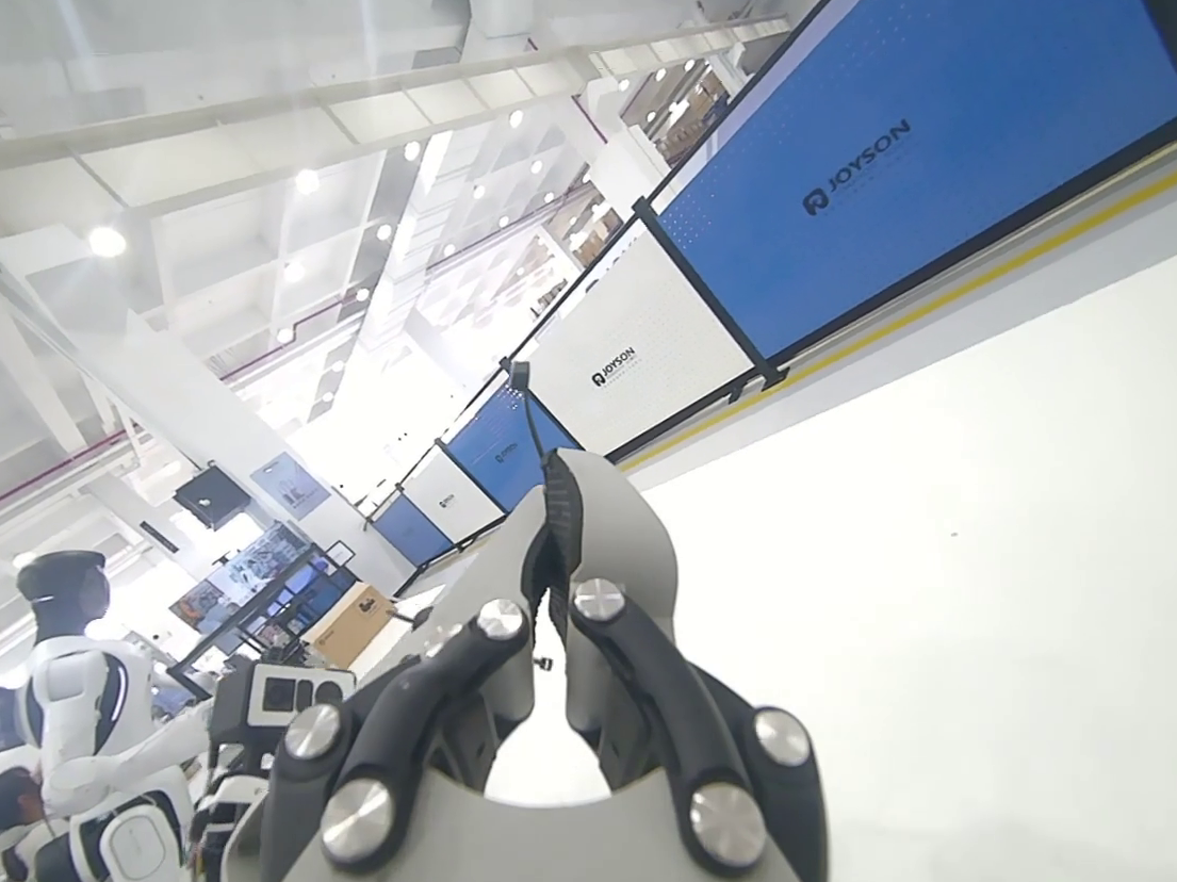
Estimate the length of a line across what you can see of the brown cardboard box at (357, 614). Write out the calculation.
Real size ~ 26.4 cm
Edge pixels: (322, 655), (378, 592)
Apparent size = sqrt((378 - 322)**2 + (655 - 592)**2) = 84 px
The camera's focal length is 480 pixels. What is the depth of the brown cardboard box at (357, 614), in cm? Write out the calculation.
Depth = focal length * real size / apparent size = 480 * 26.4 / 84 = 150.9 cm
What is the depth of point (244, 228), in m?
5.283
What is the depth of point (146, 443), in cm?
563.2
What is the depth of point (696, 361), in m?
2.438
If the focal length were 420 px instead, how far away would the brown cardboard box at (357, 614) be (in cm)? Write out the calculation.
Depth = focal length * real size / apparent size = 420 * 26.4 / 84 = 132.0 cm
